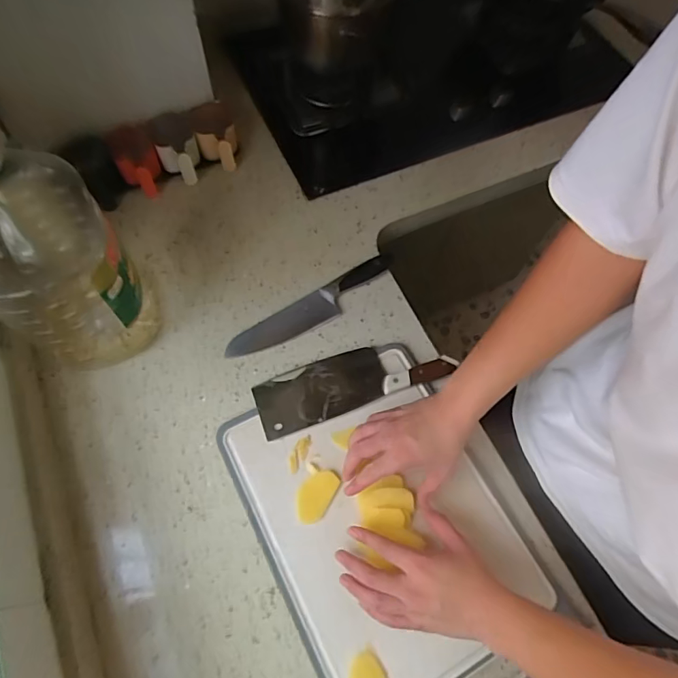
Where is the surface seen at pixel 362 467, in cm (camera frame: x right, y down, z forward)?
(2.7, 14.8, 53.9)

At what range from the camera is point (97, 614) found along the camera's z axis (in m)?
0.52

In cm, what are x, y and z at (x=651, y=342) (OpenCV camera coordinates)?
(22.9, 0.2, 34.2)

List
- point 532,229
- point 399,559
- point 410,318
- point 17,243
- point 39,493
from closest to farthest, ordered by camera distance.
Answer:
point 17,243, point 399,559, point 39,493, point 410,318, point 532,229

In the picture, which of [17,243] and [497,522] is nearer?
[17,243]

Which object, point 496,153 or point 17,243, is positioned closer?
point 17,243

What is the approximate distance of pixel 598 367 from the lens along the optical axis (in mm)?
530

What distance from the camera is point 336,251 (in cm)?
74.5

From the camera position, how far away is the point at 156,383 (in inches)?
25.28

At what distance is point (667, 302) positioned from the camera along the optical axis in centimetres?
31.6

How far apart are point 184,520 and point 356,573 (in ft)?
0.72

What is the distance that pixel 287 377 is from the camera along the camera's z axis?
0.65 metres

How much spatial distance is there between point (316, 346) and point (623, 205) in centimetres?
42.0

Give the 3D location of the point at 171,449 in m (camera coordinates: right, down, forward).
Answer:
(-0.217, 0.144, 0.608)

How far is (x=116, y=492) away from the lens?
1.907 feet

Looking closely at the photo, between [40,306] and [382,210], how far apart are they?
1.684 feet

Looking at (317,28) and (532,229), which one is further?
(532,229)

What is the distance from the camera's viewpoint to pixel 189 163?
75.0 cm

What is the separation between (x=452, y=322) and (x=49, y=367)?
1.26 meters

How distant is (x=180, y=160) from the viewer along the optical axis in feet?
2.44

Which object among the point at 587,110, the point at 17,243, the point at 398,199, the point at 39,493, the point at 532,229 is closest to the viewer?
the point at 17,243

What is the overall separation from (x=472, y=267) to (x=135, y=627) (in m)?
1.27

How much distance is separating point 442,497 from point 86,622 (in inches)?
16.70
